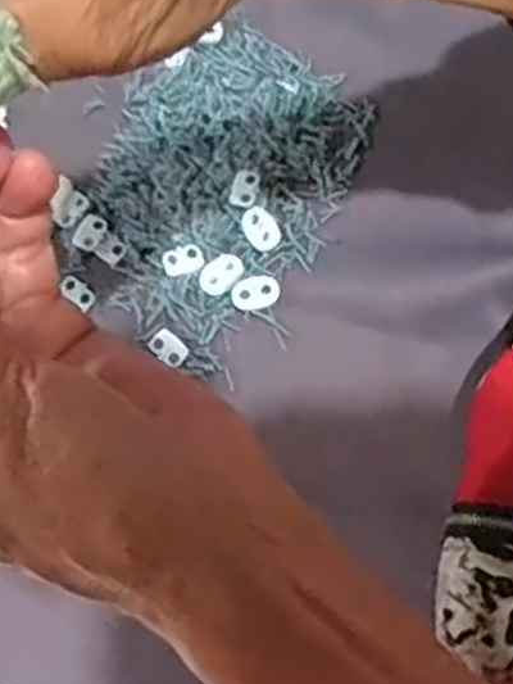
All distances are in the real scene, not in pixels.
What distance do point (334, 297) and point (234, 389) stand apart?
0.209 ft

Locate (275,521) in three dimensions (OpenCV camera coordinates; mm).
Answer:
(5, 43, 227)

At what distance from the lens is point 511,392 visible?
38.2cm

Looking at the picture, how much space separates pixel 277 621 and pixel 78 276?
264 mm

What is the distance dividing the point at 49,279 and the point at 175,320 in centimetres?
19.9

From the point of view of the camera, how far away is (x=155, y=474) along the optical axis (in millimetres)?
203

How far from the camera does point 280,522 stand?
229 mm

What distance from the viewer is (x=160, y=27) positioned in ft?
0.62

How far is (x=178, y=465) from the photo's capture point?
0.21 m

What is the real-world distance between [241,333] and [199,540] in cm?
23.5

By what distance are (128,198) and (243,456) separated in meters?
0.25

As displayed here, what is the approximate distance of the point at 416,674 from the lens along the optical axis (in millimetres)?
252

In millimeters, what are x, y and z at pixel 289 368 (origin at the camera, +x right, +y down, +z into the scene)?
(15, 12, 433)

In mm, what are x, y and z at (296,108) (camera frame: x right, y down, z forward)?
(20, -116, 451)

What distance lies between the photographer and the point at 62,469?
0.19 meters

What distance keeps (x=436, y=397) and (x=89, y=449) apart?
0.845 feet

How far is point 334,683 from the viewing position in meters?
0.23

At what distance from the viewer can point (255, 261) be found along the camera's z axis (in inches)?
17.31
